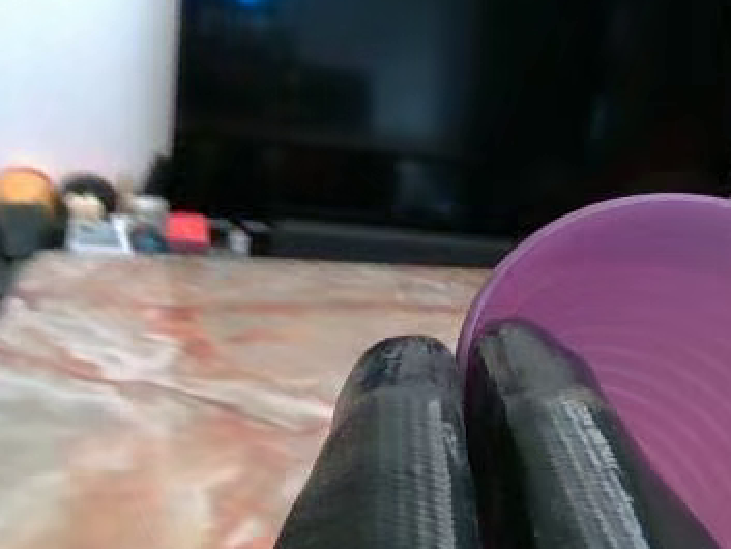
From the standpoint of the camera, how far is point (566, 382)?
0.078 m

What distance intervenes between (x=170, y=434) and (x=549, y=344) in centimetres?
43.7

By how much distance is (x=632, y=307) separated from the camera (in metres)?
0.131

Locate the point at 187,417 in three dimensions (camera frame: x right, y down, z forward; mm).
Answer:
(-110, 89, 518)

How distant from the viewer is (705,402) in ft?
0.447

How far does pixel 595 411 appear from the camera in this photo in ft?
0.236

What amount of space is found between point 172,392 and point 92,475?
0.113m

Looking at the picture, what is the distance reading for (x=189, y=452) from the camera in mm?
475

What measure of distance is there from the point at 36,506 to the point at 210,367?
201 millimetres

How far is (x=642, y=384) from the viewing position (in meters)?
0.138

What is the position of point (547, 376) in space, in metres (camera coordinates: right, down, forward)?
(0.017, 0.010, 0.079)

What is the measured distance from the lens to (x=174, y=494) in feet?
1.411

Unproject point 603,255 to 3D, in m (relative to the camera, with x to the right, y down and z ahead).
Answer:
(0.035, -0.003, 0.122)

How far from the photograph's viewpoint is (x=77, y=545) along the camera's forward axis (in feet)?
1.247

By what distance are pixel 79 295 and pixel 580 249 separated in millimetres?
673

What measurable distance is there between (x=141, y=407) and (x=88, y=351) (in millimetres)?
105

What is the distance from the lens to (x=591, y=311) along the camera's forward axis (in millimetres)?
130

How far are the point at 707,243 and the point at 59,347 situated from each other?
55.8cm
